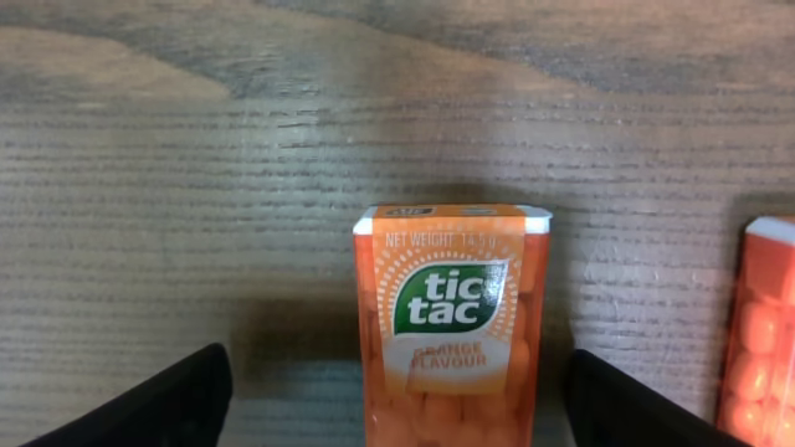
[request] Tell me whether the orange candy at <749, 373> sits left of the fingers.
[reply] no
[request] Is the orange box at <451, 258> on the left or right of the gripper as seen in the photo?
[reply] Should be right.
